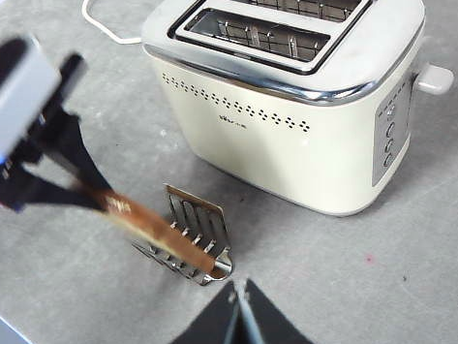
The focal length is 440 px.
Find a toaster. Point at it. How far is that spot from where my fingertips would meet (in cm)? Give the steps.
Where the fingertips would meet: at (243, 311), depth ≈ 12.3 cm
Toaster: at (289, 75), depth ≈ 34.1 cm
Forward = object depth − fingertip depth = 34.1 − 12.3 = 21.8 cm
Right of the fingertips ≈ 3.7 cm
Down from the fingertips ≈ -13.3 cm
Straight-line distance = √(forward² + right² + down²) = √(21.8² + 3.7² + (-13.3)²) = 25.8 cm
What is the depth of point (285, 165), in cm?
42.4
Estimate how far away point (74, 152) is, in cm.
32.3
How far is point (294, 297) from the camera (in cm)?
43.5
